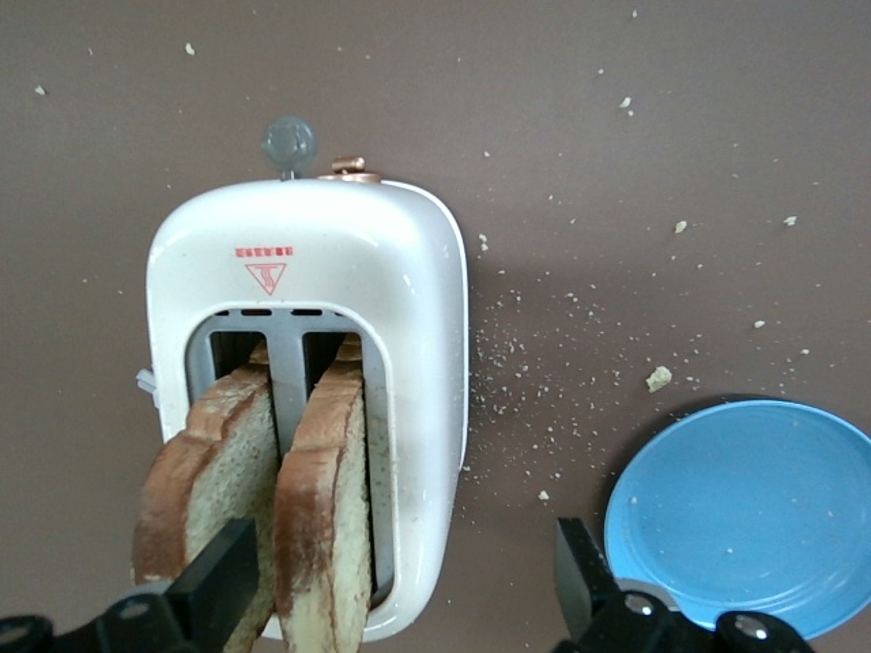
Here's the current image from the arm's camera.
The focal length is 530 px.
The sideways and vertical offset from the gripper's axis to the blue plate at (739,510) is 23 centimetres to the right and 9 centimetres down.
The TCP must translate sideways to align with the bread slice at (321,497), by 3 centimetres to the left.
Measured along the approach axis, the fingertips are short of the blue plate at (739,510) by 21 centimetres.
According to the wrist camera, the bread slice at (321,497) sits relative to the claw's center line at 1 centimetre up.
